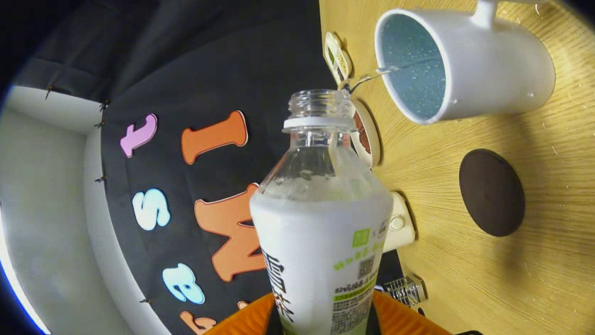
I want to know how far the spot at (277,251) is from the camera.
0.084 meters

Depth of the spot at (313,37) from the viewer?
0.865 meters

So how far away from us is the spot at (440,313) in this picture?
0.338 meters

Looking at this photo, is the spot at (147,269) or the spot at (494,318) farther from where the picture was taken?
The spot at (147,269)

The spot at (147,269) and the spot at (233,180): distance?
0.772 meters

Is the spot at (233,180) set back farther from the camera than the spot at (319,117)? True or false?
True

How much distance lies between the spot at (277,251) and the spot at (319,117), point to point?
0.063 meters

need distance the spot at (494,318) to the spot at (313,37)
1.148 meters

